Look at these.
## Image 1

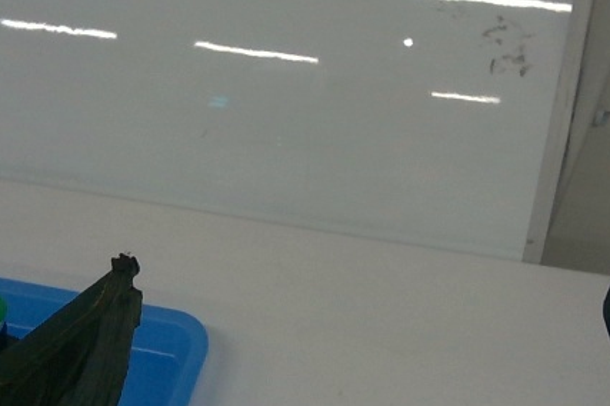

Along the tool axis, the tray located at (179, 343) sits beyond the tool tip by 239 mm.
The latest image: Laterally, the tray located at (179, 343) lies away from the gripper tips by 125 mm left.
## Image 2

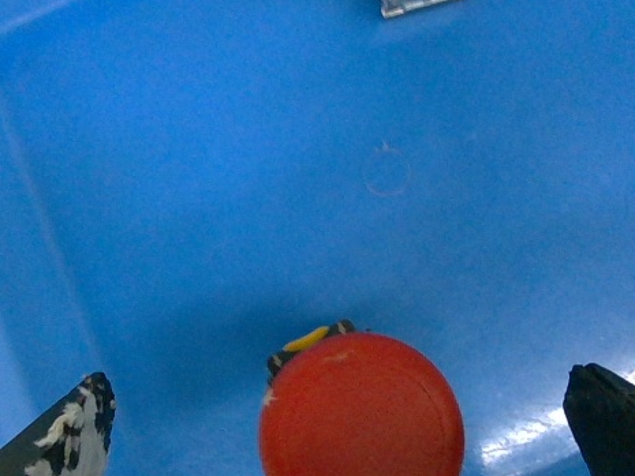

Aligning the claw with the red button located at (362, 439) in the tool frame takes 3 mm right and 8 mm down.
